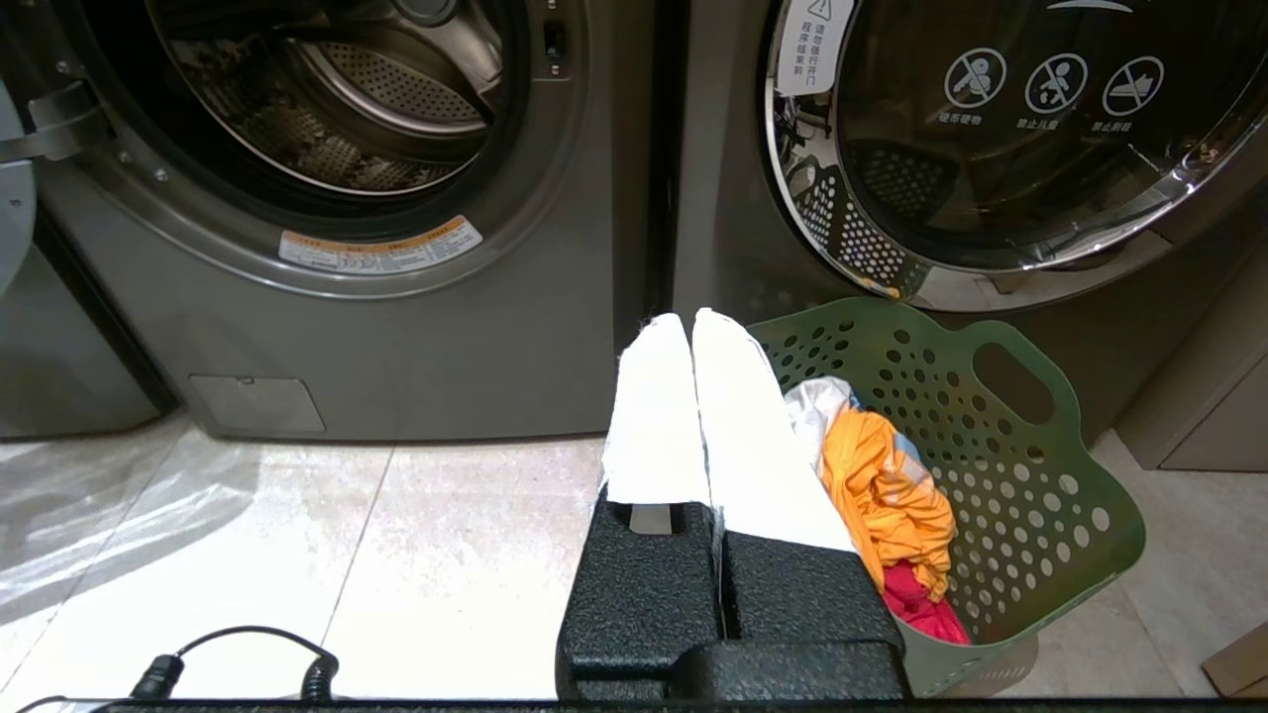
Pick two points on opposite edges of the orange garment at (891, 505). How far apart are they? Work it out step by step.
Physical size ≈ 26.2 cm
Endpoints: (842, 409), (940, 599)
Apparent size = √((940 - 842)² + (599 - 409)²) = 214 px
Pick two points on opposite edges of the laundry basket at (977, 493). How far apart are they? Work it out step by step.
Physical size ≈ 37.2 cm
Endpoints: (891, 302), (1038, 629)
Apparent size = √((1038 - 891)² + (629 - 302)²) = 359 px
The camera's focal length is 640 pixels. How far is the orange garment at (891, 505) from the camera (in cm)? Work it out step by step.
Distance from the camera = focal length × physical size / apparent size = 640 × 26.2 / 214 = 78.4 cm
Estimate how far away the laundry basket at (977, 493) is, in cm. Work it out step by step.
Distance from the camera = focal length × physical size / apparent size = 640 × 37.2 / 359 = 66.3 cm
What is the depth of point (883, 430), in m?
0.731
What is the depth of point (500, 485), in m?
0.892
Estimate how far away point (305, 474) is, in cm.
89.3
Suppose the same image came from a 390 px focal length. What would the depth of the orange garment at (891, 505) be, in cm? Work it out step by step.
Distance from the camera = focal length × physical size / apparent size = 390 × 26.2 / 214 = 47.7 cm
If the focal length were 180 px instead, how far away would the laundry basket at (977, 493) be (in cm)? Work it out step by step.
Distance from the camera = focal length × physical size / apparent size = 180 × 37.2 / 359 = 18.7 cm
